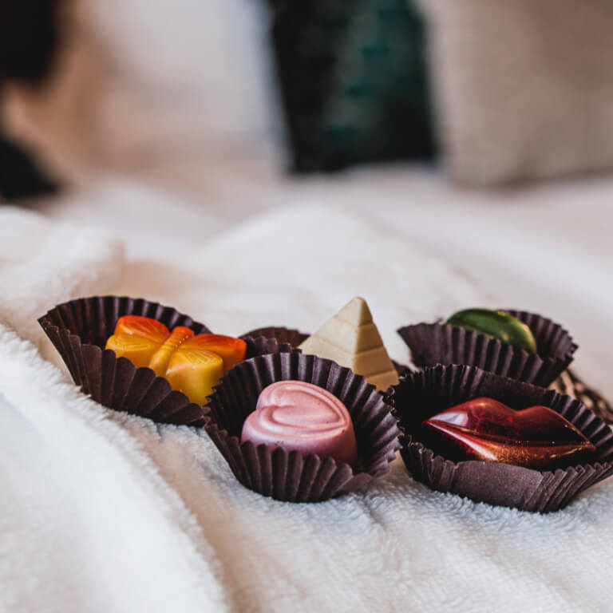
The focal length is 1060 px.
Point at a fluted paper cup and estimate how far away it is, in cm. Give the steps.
Location: (294, 464)
Edges: (211, 411), (397, 448)
Size in the image = √((397 − 211)² + (448 − 411)²) = 190 px
True size ≈ 4.8 cm
Depth = focal length × true size ÷ size in the image = 1060 × 4.8 ÷ 190 = 26.8 cm
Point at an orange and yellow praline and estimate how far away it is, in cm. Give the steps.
Location: (177, 353)
Edges: (110, 336), (231, 366)
Size in the image = √((231 − 110)² + (366 − 336)²) = 125 px
True size ≈ 3.3 cm
Depth = focal length × true size ÷ size in the image = 1060 × 3.3 ÷ 125 = 28.0 cm
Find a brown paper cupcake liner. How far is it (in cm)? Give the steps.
Location: (120, 373)
Edges: (38, 320), (206, 409)
Size in the image = √((206 − 38)² + (409 − 320)²) = 190 px
True size ≈ 5.0 cm
Depth = focal length × true size ÷ size in the image = 1060 × 5.0 ÷ 190 = 27.9 cm
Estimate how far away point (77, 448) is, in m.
0.257
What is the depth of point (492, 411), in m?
0.276
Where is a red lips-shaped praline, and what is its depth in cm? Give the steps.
Location: (507, 436)
Edges: (422, 426), (595, 447)
Size in the image = √((595 − 422)² + (447 − 426)²) = 174 px
True size ≈ 4.4 cm
Depth = focal length × true size ÷ size in the image = 1060 × 4.4 ÷ 174 = 26.8 cm
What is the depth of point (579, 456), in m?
0.272
